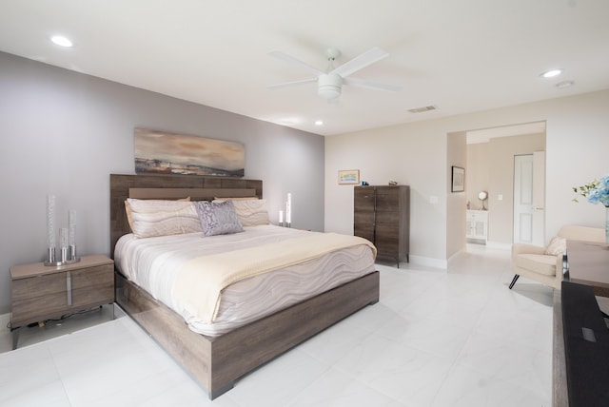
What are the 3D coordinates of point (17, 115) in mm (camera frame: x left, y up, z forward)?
(2733, 838, 2713)

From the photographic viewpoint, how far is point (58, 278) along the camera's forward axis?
255 centimetres

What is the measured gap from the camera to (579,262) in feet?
5.13

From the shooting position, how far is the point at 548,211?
3836mm

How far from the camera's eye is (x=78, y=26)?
2.21 metres

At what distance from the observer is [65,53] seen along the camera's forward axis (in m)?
2.64

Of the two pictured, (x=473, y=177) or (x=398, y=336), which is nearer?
(x=398, y=336)

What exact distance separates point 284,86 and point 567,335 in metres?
2.48

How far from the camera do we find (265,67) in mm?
2893

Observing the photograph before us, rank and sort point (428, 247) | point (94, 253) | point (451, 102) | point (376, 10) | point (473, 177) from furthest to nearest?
point (473, 177) → point (428, 247) → point (451, 102) → point (94, 253) → point (376, 10)

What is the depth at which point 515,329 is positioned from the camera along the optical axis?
2.67 metres

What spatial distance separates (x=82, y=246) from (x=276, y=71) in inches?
111

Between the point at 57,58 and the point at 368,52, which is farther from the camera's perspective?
the point at 57,58

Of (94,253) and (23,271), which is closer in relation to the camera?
(23,271)

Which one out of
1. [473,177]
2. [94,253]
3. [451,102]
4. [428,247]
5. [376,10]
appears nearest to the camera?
[376,10]

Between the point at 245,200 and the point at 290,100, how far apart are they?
1.59 m

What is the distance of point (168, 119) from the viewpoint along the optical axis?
3.78m

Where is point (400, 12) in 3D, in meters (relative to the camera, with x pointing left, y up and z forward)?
(-0.68, 1.35, 2.01)

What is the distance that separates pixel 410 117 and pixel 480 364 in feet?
12.4

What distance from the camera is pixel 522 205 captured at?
614cm

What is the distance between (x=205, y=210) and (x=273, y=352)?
76.4 inches

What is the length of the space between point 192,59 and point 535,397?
12.3 feet

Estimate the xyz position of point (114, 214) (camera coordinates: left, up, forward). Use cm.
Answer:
(221, -13, 331)
